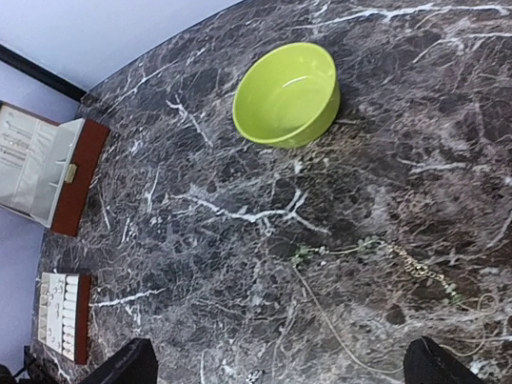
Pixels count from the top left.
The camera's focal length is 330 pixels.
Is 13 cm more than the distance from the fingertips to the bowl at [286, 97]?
No
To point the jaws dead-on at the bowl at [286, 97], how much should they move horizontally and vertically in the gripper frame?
0.6 cm right, 3.4 cm up
